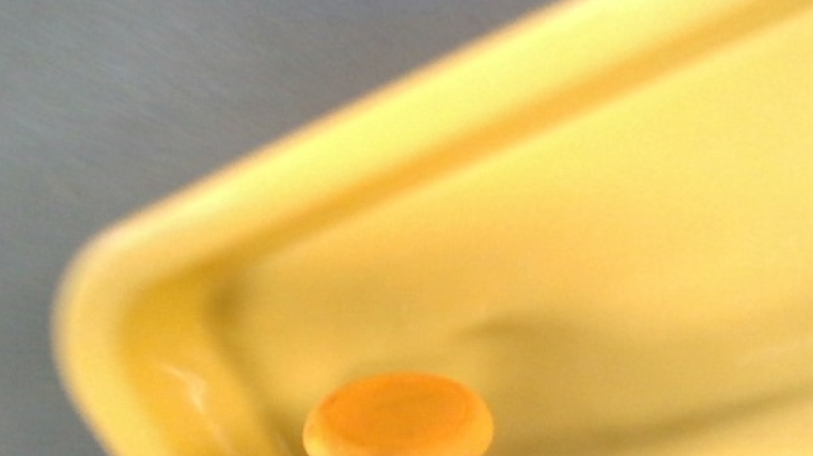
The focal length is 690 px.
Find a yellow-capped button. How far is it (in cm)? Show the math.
Pixel: (396, 435)
Edge pixels: (303, 433), (491, 433)
Span in pixels = 491 - 303 = 188 px
Actual span ≈ 3.8 cm
Distance from the camera = focal length × actual span / span in pixels = 690 × 3.8 / 188 = 13.9 cm
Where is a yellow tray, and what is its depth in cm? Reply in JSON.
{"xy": [685, 216], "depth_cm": 17.1}
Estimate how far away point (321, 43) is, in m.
0.16
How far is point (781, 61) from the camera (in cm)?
15.7
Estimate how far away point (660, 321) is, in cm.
18.1
